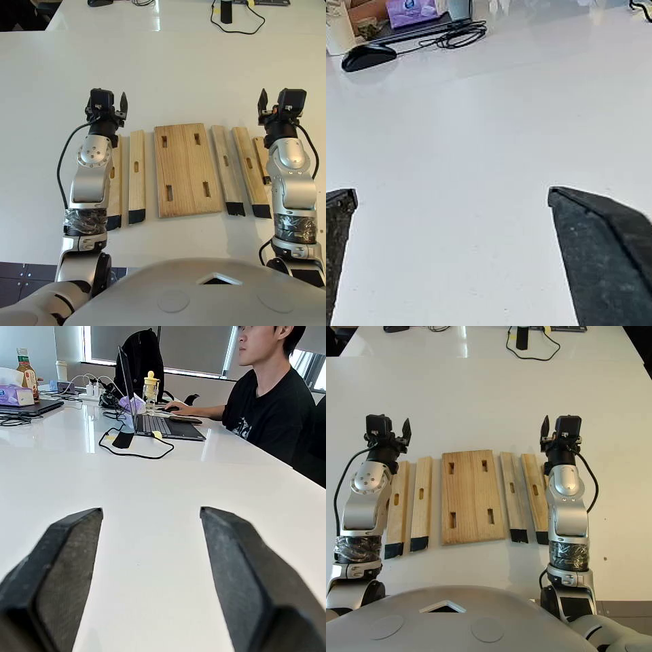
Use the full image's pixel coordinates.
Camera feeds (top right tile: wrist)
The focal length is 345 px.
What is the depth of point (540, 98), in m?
0.383
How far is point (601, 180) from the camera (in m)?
0.251
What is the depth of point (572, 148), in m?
0.292
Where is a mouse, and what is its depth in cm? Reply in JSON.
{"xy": [368, 57], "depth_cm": 65.6}
